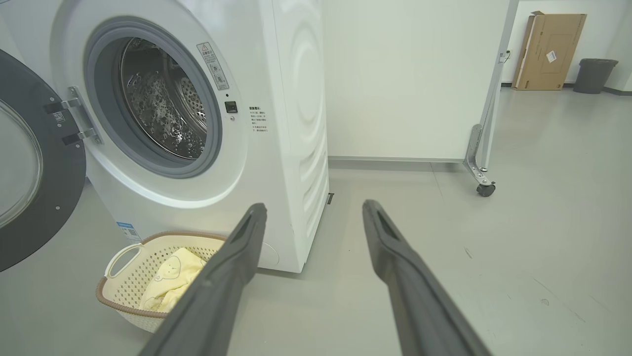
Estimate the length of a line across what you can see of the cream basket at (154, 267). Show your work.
Real size ~ 22.9 cm
Opposite edges: (119, 313), (183, 231)
Apparent size = sqrt((183 - 119)**2 + (313 - 231)**2) = 104 px
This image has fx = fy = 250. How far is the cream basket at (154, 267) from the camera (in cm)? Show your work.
Distance from the camera = focal length * real size / apparent size = 250 * 22.9 / 104 = 55.0 cm
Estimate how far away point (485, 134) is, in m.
1.006
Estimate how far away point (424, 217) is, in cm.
85.3
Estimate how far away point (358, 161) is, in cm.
126.1
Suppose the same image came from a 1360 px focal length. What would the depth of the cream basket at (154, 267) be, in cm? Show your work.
Distance from the camera = focal length * real size / apparent size = 1360 * 22.9 / 104 = 299.5 cm
